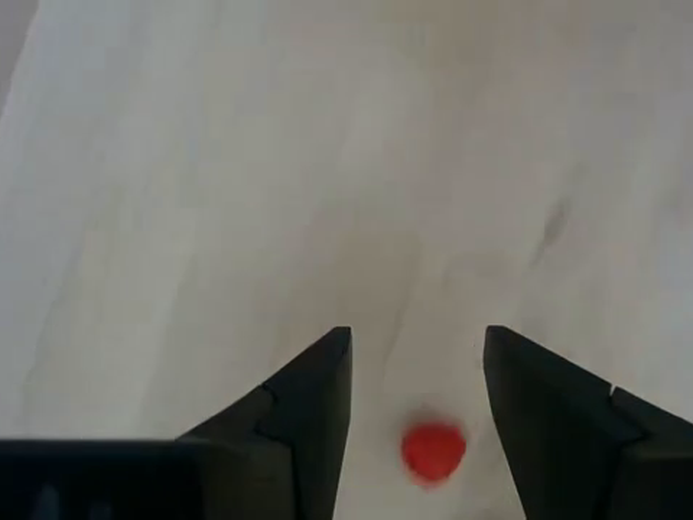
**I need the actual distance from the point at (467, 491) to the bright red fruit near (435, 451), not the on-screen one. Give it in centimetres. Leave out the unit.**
2.3

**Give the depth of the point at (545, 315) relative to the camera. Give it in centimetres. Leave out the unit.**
20.5

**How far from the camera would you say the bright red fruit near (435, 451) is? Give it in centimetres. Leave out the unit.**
20.3

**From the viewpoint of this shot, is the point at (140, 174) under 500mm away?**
Yes.

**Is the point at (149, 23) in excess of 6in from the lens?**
Yes.

